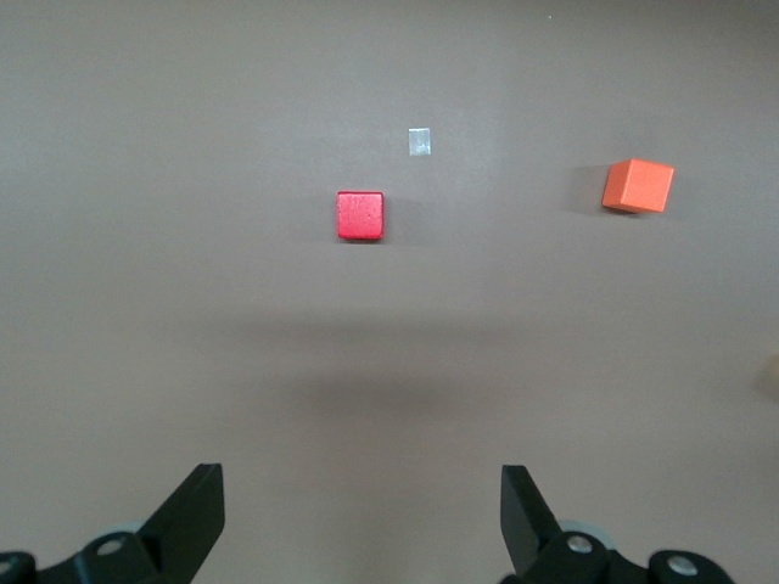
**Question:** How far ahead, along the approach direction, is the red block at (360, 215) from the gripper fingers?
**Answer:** 345 mm

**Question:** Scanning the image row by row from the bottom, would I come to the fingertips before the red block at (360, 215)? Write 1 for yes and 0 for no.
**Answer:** 1

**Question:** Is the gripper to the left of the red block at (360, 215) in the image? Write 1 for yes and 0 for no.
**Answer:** 0

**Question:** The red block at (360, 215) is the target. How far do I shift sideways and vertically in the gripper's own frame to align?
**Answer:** 25 mm to the left and 118 mm up

